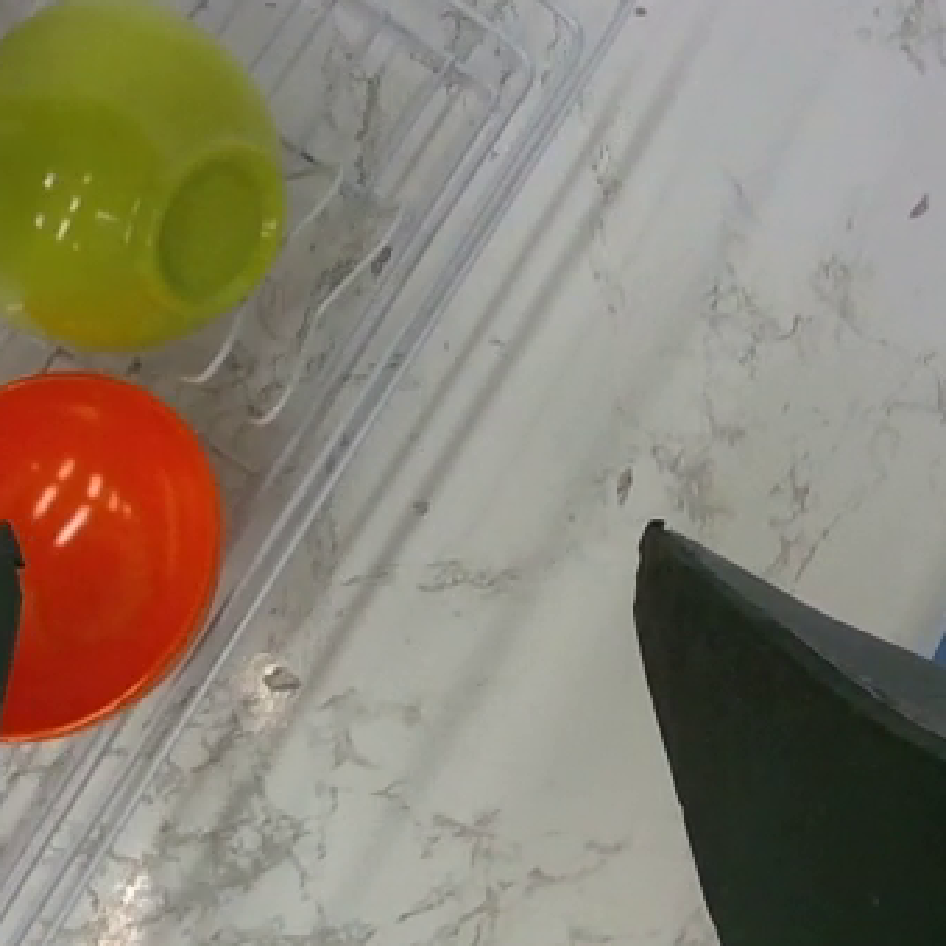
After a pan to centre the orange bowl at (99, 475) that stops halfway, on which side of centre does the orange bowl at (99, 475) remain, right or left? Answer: Left.
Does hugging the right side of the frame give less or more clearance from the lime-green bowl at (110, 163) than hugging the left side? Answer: More.
